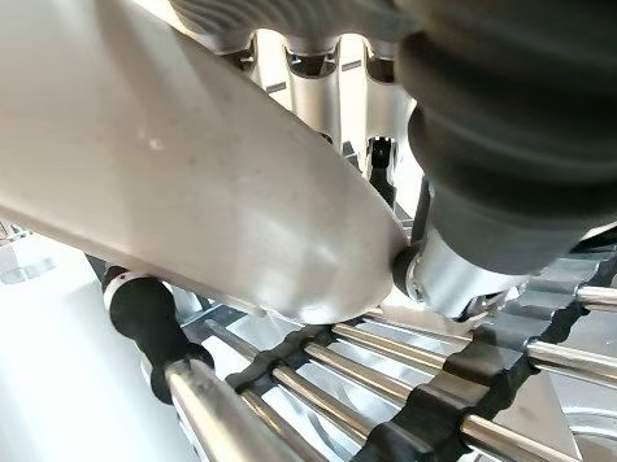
Prompt: Is pixel <205, 196> at less than 200 millimeters from the camera?
Response: yes

Prompt: what's the real distance pixel <188, 30> to pixel <170, 110>
Measure in mm.
Response: approx. 44 millimeters

Prompt: Work out how far pixel <535, 187> is from pixel <205, 196>. Measure in mm.
Response: approx. 59 millimeters

Prompt: hey which is further back, pixel <199, 222> or pixel <535, 187>
Response: pixel <199, 222>

Prompt: distance from pixel <51, 174> to pixel <199, 222> in mm?
Response: approx. 26 millimeters

Prompt: Which is closest to the camera between pixel <170, 110> and pixel <188, 30>?
Response: pixel <170, 110>

Prompt: Quick one: depth of pixel <515, 260> in mm?
Response: approx. 70 millimeters

